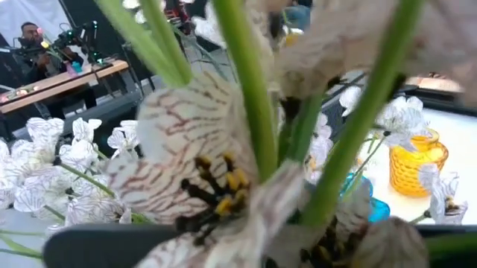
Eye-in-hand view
To be in line with the yellow vase at x=406, y=161, the fingertips should slide 0.244 m to the right.
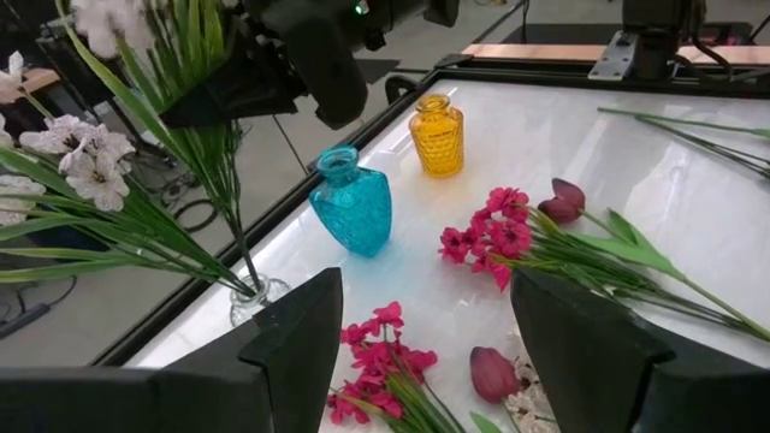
To be in line with the turquoise vase at x=351, y=197, the fingertips should slide 0.050 m to the left.
